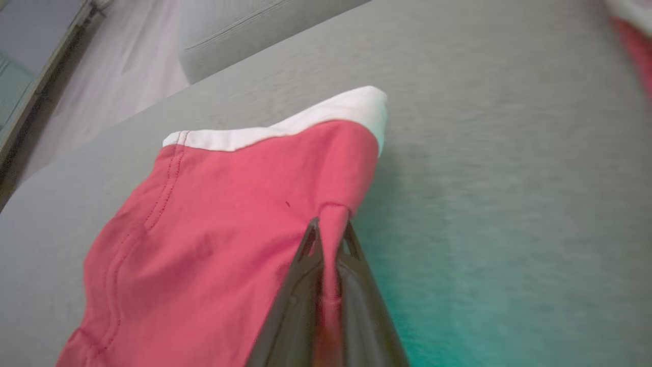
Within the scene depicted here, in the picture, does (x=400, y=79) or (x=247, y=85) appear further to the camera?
(x=247, y=85)

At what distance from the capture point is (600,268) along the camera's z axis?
93mm

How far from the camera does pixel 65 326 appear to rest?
0.211 metres

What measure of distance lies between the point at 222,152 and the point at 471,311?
0.592 feet

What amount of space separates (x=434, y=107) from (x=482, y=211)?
0.221 ft

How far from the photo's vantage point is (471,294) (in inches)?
4.20

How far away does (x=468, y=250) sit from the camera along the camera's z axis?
0.113 m

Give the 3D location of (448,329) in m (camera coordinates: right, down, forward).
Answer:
(0.052, 0.053, 0.105)

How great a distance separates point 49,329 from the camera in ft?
0.727

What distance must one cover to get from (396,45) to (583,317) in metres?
0.185

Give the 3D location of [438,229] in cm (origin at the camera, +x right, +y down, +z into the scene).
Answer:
(5.4, 1.2, 12.0)

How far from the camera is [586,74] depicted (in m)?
0.121

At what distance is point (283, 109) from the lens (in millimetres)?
194

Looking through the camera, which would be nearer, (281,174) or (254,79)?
(281,174)

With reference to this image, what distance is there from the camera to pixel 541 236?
104 millimetres

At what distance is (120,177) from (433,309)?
31.0 centimetres

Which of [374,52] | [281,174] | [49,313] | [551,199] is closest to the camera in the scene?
[551,199]

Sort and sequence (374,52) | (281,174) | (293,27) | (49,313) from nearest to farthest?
1. (281,174)
2. (374,52)
3. (49,313)
4. (293,27)

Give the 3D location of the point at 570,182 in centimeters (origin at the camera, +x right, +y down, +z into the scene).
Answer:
(10.7, -0.9, 10.7)

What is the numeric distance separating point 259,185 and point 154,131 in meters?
0.192

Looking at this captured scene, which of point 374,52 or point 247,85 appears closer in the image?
point 374,52

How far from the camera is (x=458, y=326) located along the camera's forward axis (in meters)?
0.104

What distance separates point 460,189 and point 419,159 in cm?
2.7
